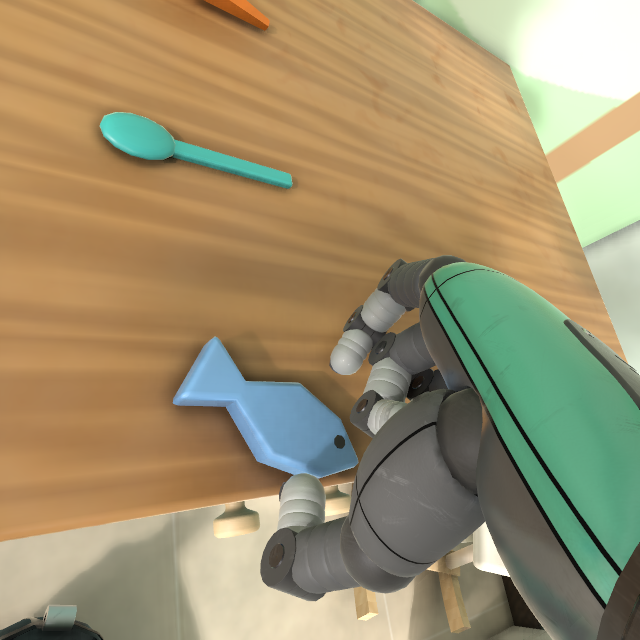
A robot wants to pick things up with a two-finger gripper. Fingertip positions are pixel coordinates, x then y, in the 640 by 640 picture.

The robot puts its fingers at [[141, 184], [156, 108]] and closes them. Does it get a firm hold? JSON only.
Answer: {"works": true}

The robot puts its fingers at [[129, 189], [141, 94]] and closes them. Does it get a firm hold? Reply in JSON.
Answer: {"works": true}

